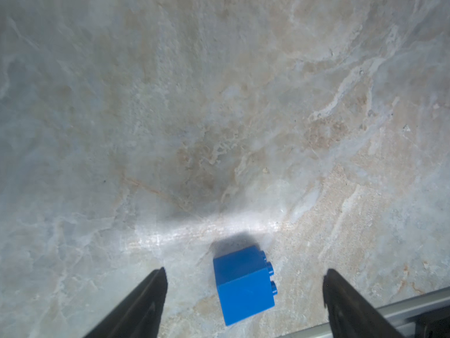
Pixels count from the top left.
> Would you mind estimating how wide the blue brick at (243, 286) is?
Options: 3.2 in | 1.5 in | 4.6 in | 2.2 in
1.5 in
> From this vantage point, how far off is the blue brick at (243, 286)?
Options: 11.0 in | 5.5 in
5.5 in
